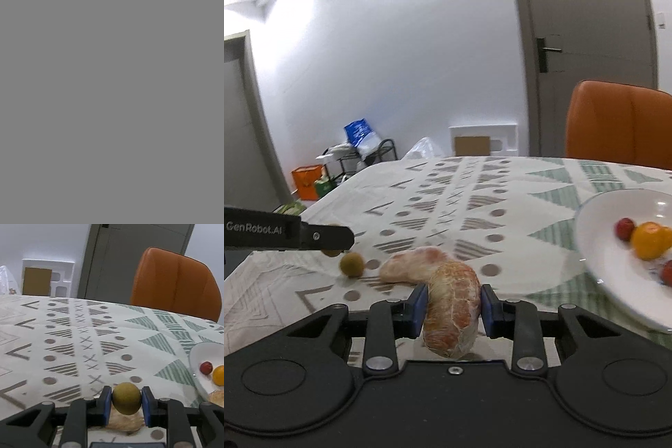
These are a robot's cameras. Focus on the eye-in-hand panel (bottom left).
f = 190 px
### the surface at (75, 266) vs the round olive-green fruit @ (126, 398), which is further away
the surface at (75, 266)

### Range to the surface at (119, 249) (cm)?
approx. 153 centimeters

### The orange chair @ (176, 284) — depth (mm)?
approx. 788 millimeters

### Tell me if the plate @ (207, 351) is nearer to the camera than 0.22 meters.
no

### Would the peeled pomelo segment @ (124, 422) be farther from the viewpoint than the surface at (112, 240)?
no

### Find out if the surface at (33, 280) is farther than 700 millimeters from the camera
yes

